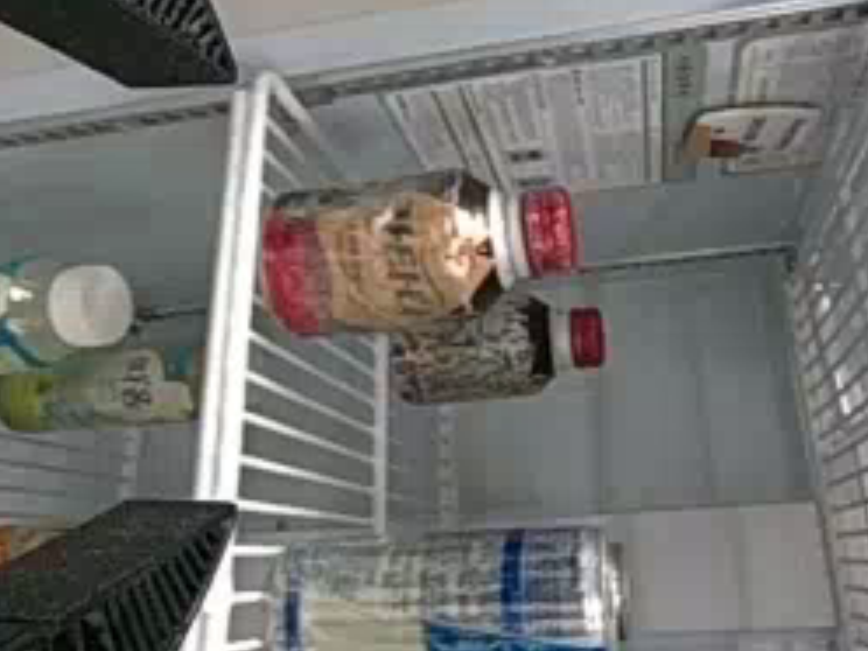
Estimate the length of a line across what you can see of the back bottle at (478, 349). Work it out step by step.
Actual size ≈ 12.7 cm
Endpoints: (394, 358), (603, 337)
Size in the image = √((603 - 394)² + (358 - 337)²) = 210 px
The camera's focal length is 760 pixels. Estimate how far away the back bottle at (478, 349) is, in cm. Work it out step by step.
Distance from the camera = focal length · actual size / size in the image = 760 · 12.7 / 210 = 46.0 cm
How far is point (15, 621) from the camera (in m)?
0.107
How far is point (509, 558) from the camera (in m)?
0.289
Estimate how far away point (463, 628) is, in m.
0.279
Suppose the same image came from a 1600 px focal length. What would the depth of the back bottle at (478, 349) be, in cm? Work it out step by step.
Distance from the camera = focal length · actual size / size in the image = 1600 · 12.7 / 210 = 96.8 cm
